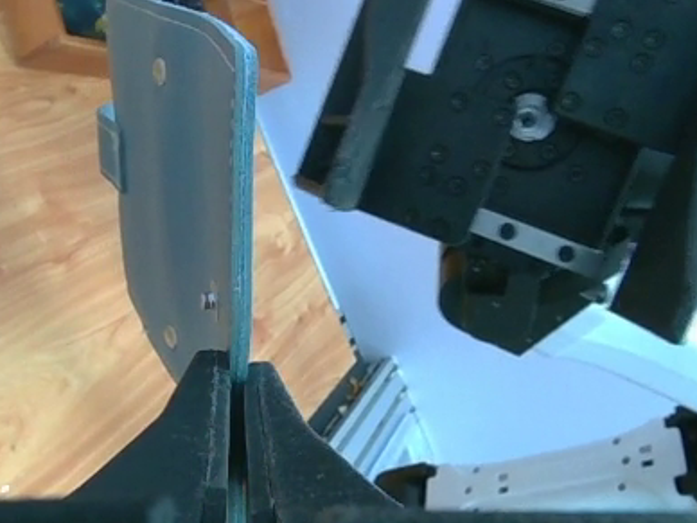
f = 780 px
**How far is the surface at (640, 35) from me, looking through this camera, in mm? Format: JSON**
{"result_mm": 257}

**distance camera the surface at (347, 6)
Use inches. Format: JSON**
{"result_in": 33.8}

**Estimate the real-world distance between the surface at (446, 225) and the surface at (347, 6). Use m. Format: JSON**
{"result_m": 0.651}

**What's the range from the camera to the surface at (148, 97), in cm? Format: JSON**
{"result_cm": 14.4}

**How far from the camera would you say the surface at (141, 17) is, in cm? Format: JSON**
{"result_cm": 14.2}

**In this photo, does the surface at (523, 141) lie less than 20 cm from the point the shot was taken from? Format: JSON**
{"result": false}

